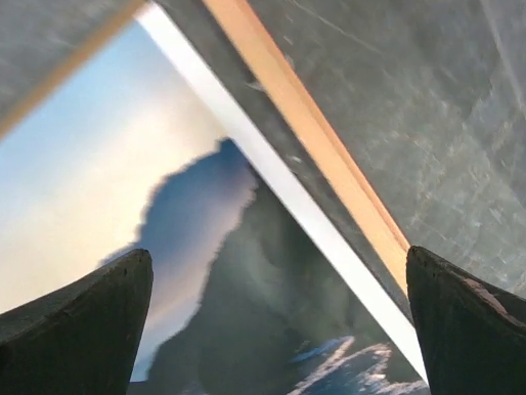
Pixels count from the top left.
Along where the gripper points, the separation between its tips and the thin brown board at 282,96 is 5.8 inches.
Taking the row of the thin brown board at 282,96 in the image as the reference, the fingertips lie below it.
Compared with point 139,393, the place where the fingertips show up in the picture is higher.
